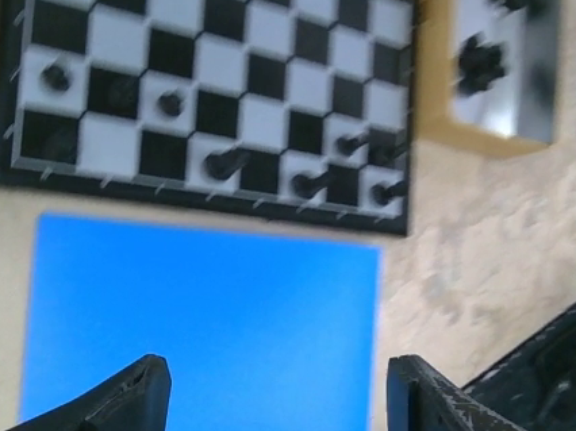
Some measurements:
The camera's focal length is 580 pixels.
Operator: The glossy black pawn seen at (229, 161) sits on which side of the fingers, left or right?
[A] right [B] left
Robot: B
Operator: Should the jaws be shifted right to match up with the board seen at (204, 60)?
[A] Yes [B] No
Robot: B
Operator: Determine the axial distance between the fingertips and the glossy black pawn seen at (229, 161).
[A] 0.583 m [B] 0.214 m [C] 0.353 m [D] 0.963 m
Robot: B
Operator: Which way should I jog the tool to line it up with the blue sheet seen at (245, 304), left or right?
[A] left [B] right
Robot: A
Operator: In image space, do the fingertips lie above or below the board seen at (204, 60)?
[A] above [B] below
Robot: B
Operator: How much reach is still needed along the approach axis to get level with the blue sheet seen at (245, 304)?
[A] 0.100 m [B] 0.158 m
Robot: B
